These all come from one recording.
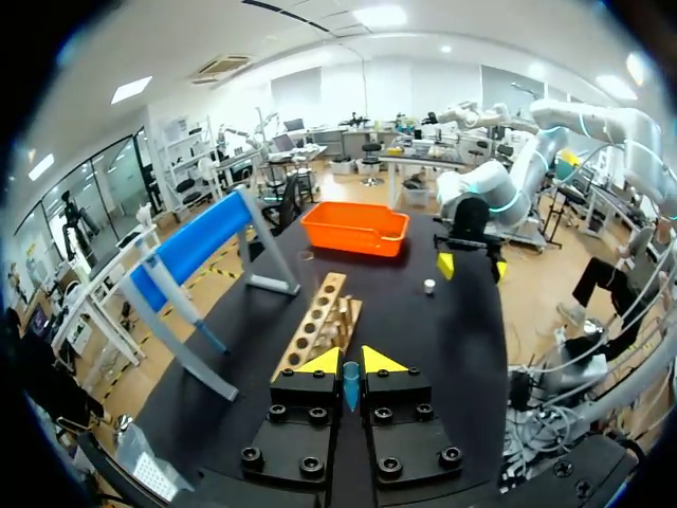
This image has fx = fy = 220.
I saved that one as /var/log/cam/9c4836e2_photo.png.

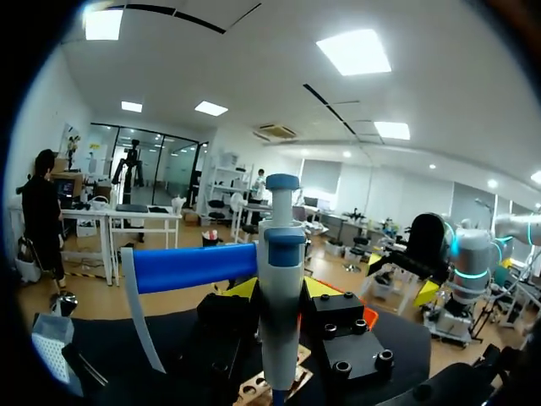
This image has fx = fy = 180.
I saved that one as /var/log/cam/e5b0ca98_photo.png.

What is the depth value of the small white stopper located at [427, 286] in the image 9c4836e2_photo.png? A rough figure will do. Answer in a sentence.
It's roughly 48 cm from the lens.
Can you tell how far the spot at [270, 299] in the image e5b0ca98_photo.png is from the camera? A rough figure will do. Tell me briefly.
8 cm, roughly.
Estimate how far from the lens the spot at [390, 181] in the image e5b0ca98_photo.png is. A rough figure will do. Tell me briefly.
Roughly 434 cm from the viewpoint.
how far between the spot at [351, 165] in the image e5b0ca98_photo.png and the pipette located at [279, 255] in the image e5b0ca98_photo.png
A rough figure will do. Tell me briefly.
About 572 cm, straight-line.
